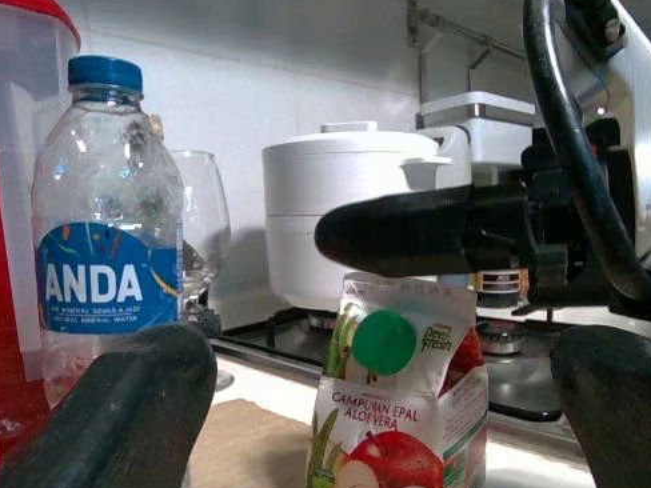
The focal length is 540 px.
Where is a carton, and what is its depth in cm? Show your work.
Pixel: (396, 428)
Opposite edges: (316, 402), (483, 425)
Apparent size = sqrt((483 - 316)^2 + (425 - 402)^2) = 169 px
Real size ≈ 7.6 cm
Distance = focal length * real size / apparent size = 540 * 7.6 / 169 = 24.3 cm
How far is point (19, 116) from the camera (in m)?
0.285
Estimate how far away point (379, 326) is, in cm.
23.6
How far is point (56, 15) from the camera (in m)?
0.300
